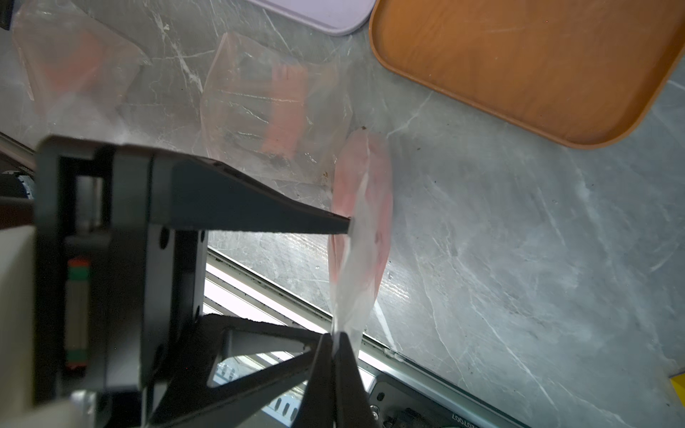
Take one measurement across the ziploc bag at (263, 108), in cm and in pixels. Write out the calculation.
Physical size: about 16.6 cm
Edge pixels: (202, 94), (348, 129)
Size in pixels = sqrt((348 - 202)^2 + (129 - 94)^2) = 150 px
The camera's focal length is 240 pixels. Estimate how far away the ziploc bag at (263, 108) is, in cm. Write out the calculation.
Distance from the camera = focal length * physical size / size in pixels = 240 * 16.6 / 150 = 26.6 cm
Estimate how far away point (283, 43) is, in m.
0.240
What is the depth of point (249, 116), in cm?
25.6
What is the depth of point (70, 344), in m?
0.070
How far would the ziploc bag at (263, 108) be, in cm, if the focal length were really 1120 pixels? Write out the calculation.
Distance from the camera = focal length * physical size / size in pixels = 1120 * 16.6 / 150 = 123.9 cm
